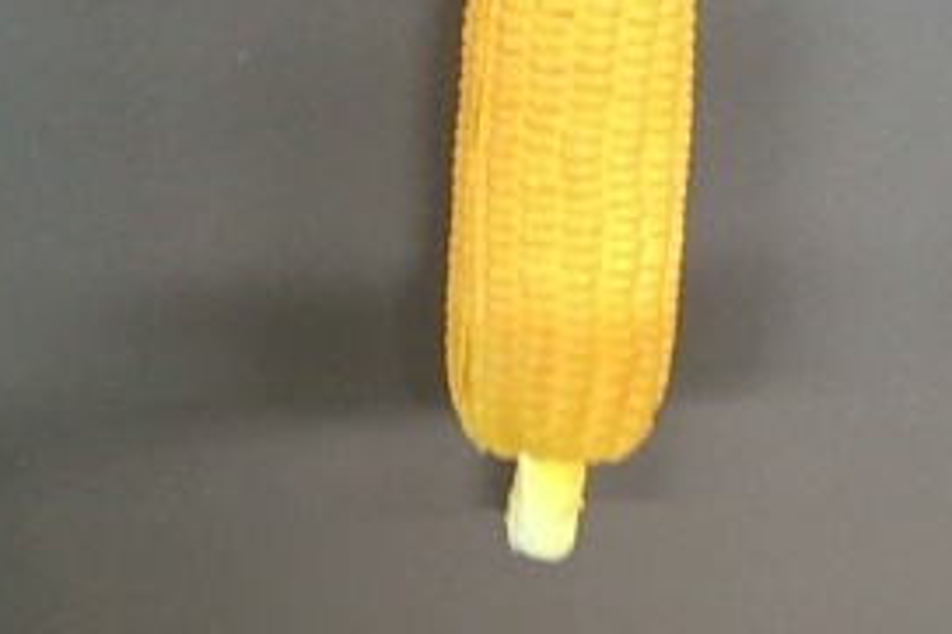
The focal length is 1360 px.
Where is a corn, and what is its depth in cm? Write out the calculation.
Pixel: (572, 159)
Opposite edges: (462, 48), (692, 63)
Span in the image = sqrt((692 - 462)^2 + (63 - 48)^2) = 230 px
True span ≈ 4.5 cm
Depth = focal length * true span / span in the image = 1360 * 4.5 / 230 = 26.6 cm
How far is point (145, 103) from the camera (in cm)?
29.9
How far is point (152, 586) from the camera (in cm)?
34.3
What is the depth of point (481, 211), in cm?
26.9
